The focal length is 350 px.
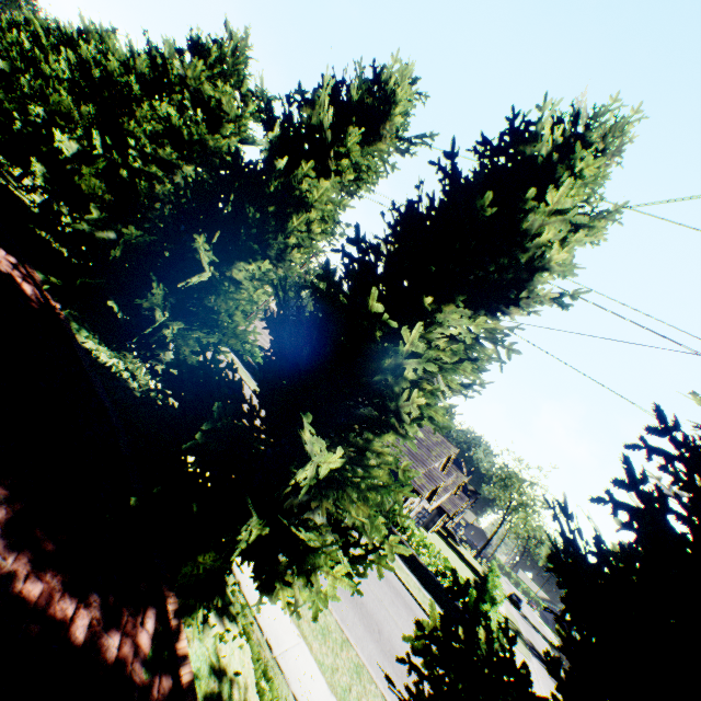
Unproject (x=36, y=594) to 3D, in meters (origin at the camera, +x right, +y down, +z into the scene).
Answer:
(-2.83, 2.20, 3.16)

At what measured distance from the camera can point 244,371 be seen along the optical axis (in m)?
27.7

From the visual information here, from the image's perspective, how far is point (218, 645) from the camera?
14.7 feet

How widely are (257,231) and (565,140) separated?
7.12 meters

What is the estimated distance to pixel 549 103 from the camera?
5438mm

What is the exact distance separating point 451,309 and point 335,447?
106 inches

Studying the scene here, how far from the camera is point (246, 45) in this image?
15.7 metres

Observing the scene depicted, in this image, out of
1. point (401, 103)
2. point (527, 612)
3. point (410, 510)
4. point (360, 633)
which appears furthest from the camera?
point (527, 612)

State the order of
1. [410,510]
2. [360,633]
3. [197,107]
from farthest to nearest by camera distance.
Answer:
1. [410,510]
2. [197,107]
3. [360,633]

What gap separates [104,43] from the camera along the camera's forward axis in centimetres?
2830

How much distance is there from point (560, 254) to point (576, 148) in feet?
6.75

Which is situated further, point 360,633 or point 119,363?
point 360,633

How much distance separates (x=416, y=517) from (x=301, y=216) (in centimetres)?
3405

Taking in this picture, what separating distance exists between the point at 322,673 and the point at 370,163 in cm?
1205

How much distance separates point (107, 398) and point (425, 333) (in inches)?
206

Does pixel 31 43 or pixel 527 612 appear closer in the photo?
pixel 31 43

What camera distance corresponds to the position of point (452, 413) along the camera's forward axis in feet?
20.2

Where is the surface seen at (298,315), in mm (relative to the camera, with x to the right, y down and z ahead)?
(-842, -559, 5676)

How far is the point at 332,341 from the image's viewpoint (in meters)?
5.19

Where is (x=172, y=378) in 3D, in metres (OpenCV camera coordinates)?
(-2.28, 0.36, 4.50)

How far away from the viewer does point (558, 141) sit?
5.30m

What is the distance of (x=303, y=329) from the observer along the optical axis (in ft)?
18.2
